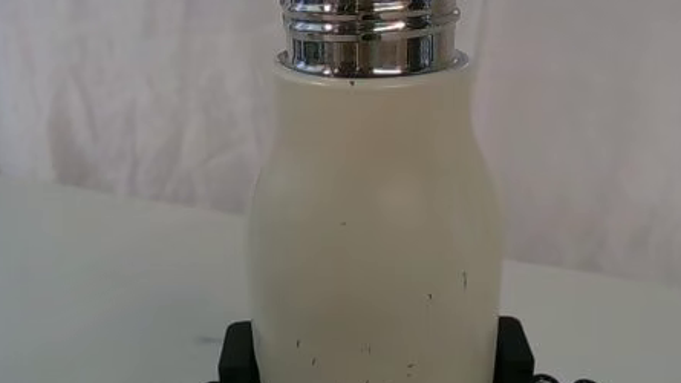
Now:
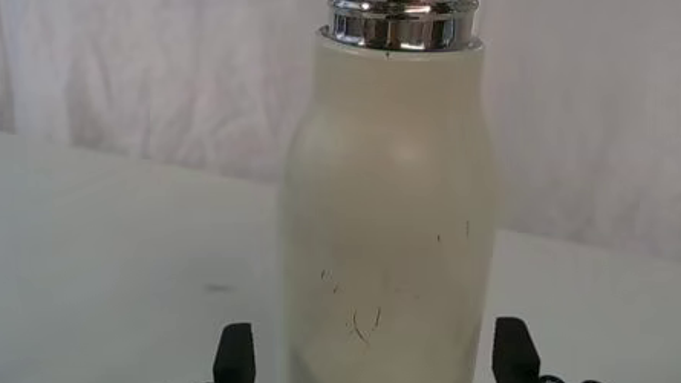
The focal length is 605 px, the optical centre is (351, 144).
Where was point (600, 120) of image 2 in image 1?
[607, 140]
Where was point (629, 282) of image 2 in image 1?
[648, 314]
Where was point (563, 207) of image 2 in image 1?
[572, 232]
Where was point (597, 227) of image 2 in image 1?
[608, 252]
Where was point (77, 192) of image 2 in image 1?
[59, 235]
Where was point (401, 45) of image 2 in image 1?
moved
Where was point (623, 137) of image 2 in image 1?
[632, 157]
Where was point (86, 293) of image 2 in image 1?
[66, 350]
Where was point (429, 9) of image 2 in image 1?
moved
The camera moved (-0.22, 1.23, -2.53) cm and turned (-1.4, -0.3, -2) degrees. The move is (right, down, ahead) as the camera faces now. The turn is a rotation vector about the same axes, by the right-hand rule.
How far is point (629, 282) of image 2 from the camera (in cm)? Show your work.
Same point in image 1: (648, 314)
Lens distortion: small
Corrected for the turn = (648, 314) rotated by (1.4, 0.3, 2) degrees = (644, 309)
Shift in y = 309 - 282 = 27 px
Pixels from centre = 309 - 144 = 165 px
Depth = (focal length * move down - pixels from centre * move ahead) / shift = (605 * 1.23 - 165 * (-2.53)) / 27 = (744.15 - (-417.45)) / 27 = 1161.6 / 27 = 43.0 cm
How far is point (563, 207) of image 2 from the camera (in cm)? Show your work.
Same point in image 1: (572, 232)
Lens distortion: small
Corrected for the turn = (572, 232) rotated by (1.4, 0.3, 2) degrees = (572, 225)
Shift in y = 225 - 207 = 18 px
Pixels from centre = 225 - 144 = 81 px
Depth = (focal length * move down - pixels from centre * move ahead) / shift = (605 * 1.23 - 81 * (-2.53)) / 18 = (744.15 - (-204.93)) / 18 = 949.08 / 18 = 52.7 cm
